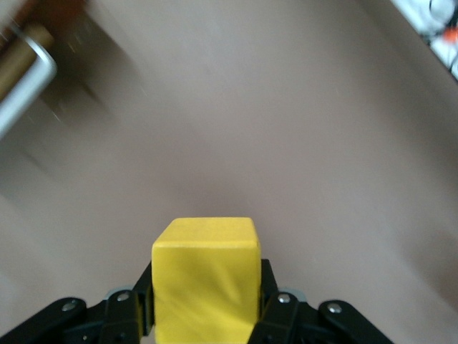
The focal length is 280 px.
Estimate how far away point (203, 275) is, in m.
0.123
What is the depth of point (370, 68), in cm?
47.4
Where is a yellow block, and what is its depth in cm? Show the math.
Pixel: (205, 257)
Opposite edges: (152, 280), (260, 280)
Size in pixels = 260 - 152 = 108 px
Actual size ≈ 4.8 cm
Distance from the camera = focal length · actual size / size in pixels = 280 · 4.8 / 108 = 12.4 cm
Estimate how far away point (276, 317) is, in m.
0.102
